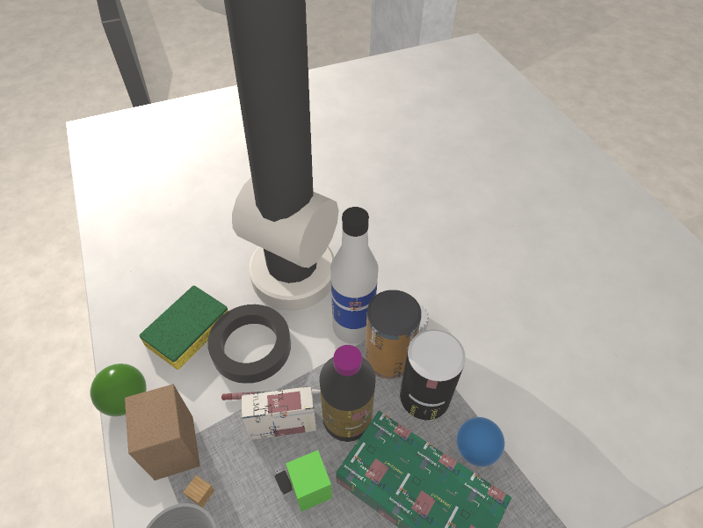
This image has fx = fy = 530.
nearer of the box at pixel (161, 432) and the spot at (322, 249) ... box at pixel (161, 432)
camera-nearest of the spot at (219, 337) and the spot at (580, 523) ... spot at (580, 523)
camera distance the spot at (315, 90) minus the spot at (239, 333) (m) ... 0.37
dist the spot at (580, 523) to the spot at (561, 88) (m) ... 2.19
